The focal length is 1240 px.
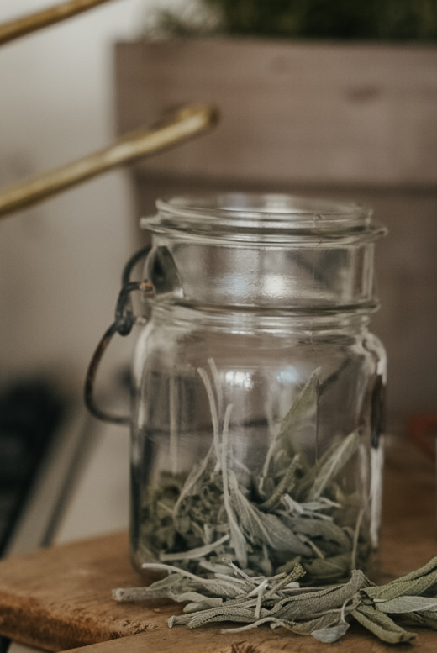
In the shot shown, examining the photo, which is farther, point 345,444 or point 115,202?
point 115,202

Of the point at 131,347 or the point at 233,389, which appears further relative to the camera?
the point at 131,347

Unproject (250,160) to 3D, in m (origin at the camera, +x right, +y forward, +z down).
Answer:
(0.02, 0.82, -0.11)

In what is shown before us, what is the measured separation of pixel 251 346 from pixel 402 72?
12.9 inches

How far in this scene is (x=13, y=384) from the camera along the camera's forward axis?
107 centimetres

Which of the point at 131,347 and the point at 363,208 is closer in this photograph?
the point at 363,208

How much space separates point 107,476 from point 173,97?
0.25m

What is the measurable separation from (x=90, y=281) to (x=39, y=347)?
0.07 metres

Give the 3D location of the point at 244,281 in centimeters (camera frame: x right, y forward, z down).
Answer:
(1, 53, -2)

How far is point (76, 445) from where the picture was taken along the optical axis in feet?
3.03

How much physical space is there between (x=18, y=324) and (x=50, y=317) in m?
0.03

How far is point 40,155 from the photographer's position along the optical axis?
1076 mm

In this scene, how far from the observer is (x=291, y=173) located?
82 centimetres

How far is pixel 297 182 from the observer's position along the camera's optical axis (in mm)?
822

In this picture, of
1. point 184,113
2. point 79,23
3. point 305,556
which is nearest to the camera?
point 305,556

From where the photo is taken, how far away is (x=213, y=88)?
2.68 ft

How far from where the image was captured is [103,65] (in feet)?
3.50

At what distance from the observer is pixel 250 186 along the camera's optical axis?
32.6 inches

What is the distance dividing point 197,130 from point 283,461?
6.7 inches

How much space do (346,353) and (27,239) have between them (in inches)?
23.4

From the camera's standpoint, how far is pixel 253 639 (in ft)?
1.50

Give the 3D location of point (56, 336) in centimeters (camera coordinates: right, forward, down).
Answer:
(-14, 111, 1)

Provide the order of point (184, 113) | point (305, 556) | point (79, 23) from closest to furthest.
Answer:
point (305, 556), point (184, 113), point (79, 23)
